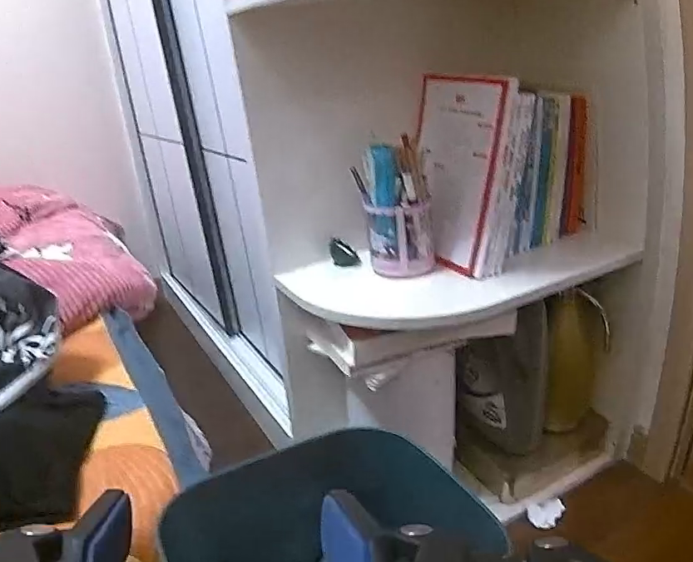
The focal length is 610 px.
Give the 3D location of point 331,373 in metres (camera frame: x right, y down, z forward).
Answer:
(-0.023, 0.149, 1.000)

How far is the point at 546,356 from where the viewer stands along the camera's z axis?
3.072 ft

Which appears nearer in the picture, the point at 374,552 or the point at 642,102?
the point at 374,552

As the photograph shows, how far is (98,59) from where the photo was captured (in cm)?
167.3

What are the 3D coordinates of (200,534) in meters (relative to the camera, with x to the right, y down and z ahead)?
(-0.115, 0.206, 0.464)

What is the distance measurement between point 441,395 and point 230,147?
23.01 inches

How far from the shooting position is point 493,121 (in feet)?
2.67

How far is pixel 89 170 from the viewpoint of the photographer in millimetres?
1751

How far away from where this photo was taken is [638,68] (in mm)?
820

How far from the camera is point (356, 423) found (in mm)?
976

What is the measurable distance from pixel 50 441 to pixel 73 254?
0.57 m

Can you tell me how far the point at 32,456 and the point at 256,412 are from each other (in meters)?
0.75

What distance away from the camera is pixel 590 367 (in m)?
1.01

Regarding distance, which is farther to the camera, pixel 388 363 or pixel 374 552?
pixel 388 363

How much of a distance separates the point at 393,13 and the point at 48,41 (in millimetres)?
1200

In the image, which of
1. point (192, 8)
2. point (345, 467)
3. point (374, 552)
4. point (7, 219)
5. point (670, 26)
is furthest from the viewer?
point (7, 219)

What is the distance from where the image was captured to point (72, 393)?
65.1 centimetres

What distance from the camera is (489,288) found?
820mm

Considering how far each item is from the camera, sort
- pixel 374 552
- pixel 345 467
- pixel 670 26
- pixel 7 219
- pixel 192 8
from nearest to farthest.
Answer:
1. pixel 374 552
2. pixel 345 467
3. pixel 670 26
4. pixel 192 8
5. pixel 7 219

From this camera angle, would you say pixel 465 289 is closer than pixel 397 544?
No

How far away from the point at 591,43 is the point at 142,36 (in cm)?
99.7

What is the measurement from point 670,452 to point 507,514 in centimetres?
32.5

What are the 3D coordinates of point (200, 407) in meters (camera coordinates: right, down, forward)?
(-0.329, 0.288, 1.366)
